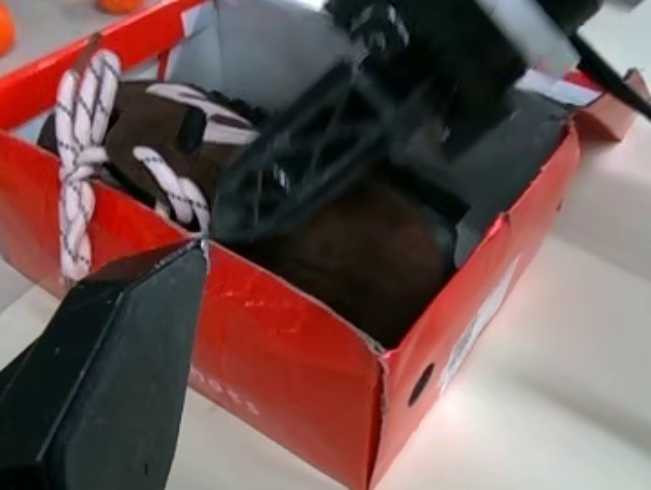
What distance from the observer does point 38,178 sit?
0.860ft

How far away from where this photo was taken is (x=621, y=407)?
0.841ft

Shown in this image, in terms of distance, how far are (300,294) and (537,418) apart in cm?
11.2

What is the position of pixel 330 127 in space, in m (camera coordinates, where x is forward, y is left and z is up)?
(0.212, -0.002, 0.035)

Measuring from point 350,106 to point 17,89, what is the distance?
0.155 m

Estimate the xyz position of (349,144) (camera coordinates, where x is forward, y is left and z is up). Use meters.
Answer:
(0.210, -0.007, 0.030)

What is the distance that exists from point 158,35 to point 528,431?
23.2cm

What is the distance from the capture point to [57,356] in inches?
2.82

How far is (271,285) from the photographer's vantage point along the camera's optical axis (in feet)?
0.674

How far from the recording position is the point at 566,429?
0.251 metres

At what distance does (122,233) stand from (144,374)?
17.5cm

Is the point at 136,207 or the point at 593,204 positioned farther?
the point at 593,204

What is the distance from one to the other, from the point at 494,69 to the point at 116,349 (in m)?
0.154

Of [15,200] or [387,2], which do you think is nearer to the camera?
[387,2]

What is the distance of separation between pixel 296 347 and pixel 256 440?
62 mm

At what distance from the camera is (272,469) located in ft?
0.822

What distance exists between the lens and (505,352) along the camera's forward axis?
0.279 meters

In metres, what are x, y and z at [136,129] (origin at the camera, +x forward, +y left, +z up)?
(0.261, 0.067, 0.041)

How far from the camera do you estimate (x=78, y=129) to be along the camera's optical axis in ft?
0.801

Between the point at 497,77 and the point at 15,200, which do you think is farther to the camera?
the point at 15,200

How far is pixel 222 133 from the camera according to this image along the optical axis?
267 millimetres
